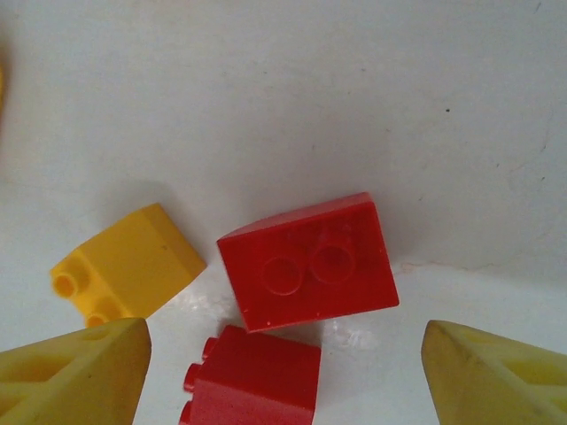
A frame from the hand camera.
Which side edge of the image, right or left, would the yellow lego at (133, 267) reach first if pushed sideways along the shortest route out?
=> left
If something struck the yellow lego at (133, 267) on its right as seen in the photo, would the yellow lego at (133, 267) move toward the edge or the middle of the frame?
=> the edge
